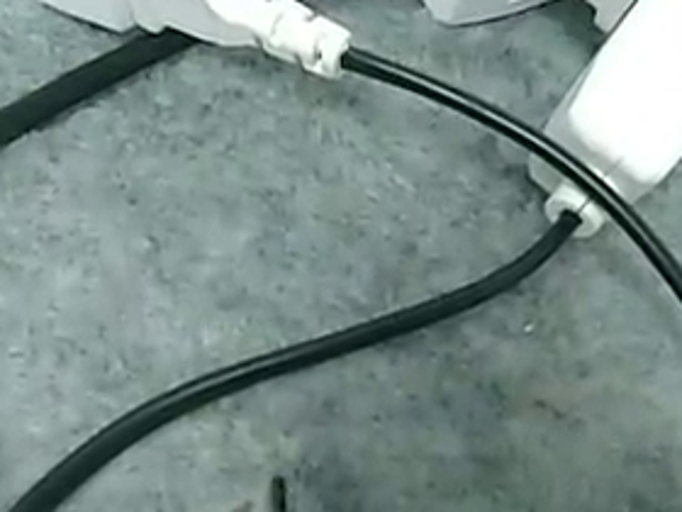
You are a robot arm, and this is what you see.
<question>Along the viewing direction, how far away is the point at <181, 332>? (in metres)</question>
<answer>approximately 0.176 m</answer>
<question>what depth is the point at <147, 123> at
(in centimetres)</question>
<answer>approximately 19.4 cm</answer>
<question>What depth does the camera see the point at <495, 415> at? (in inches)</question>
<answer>approximately 7.1 in</answer>
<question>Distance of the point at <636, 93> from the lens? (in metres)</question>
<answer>approximately 0.174 m</answer>
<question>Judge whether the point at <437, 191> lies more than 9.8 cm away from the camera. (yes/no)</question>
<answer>yes</answer>
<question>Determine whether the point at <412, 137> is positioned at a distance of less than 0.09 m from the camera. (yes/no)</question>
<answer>no</answer>
